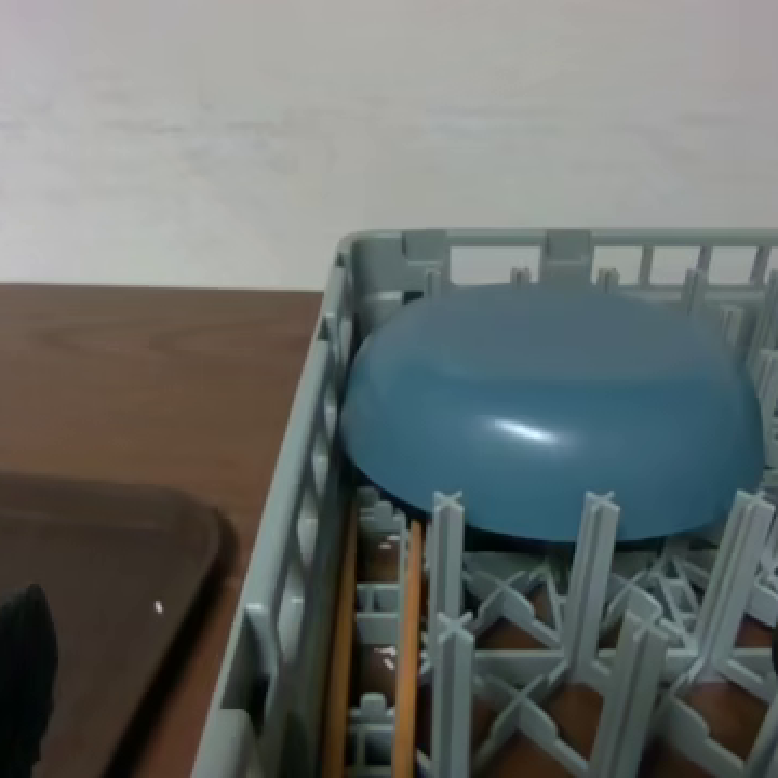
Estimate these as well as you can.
Identify whether the bowl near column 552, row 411 is left or right of the gripper in the image.

Easy: right.

Say the depth of the bowl.

About 26.2 cm from the camera.

